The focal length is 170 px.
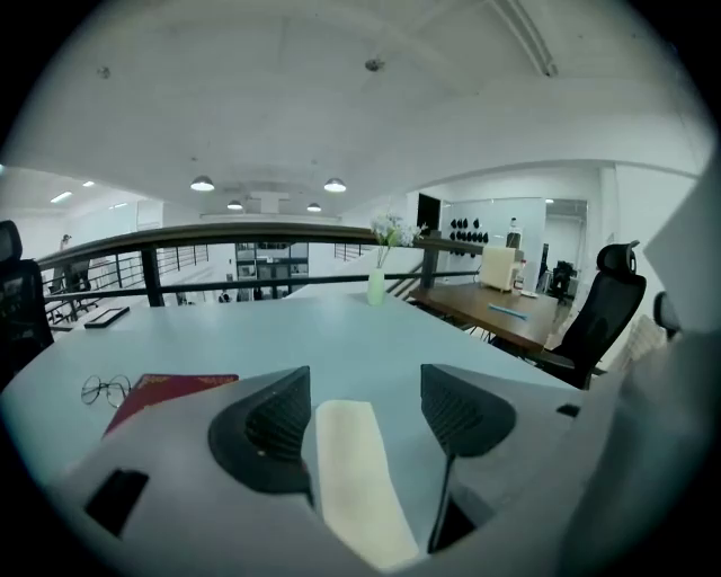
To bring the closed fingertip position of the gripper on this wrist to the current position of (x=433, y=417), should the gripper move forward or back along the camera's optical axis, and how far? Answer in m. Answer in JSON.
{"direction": "back", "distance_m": 0.041}

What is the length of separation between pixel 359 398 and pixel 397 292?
2530 millimetres

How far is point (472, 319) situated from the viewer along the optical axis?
536 millimetres

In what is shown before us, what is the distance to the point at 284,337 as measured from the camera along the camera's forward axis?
1.133 ft

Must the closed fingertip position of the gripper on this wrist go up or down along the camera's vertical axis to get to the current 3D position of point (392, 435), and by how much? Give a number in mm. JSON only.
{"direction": "down", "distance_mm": 122}

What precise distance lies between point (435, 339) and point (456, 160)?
9.636 feet

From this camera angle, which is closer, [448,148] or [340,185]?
[448,148]

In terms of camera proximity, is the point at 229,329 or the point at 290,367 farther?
the point at 229,329

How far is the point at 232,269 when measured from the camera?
5822 mm

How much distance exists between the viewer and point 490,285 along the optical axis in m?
0.989

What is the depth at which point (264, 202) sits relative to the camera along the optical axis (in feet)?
15.838

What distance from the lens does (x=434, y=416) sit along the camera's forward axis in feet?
0.226

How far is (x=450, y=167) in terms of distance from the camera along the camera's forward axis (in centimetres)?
220.0

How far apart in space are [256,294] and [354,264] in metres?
5.232

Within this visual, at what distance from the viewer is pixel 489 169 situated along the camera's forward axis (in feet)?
5.647

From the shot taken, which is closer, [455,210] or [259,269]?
[455,210]

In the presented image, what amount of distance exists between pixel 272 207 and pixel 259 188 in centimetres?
75.0

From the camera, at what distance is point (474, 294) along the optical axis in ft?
2.687

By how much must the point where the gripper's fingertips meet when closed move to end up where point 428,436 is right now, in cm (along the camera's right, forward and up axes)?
(6.9, 4.1, -12.5)

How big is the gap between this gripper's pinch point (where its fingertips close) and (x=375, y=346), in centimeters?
24.2

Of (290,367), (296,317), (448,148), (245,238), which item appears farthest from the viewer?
(448,148)

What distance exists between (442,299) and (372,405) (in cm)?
63.5

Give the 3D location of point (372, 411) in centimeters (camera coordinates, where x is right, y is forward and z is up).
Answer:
(1.0, 15.9, -13.9)

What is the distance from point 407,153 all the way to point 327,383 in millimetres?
3971

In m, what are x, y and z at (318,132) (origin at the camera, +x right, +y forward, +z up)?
(-0.948, 2.829, 3.223)

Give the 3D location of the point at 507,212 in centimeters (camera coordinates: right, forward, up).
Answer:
(318.4, 291.2, 158.5)

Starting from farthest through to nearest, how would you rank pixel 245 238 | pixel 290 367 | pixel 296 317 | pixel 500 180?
pixel 500 180 → pixel 245 238 → pixel 296 317 → pixel 290 367
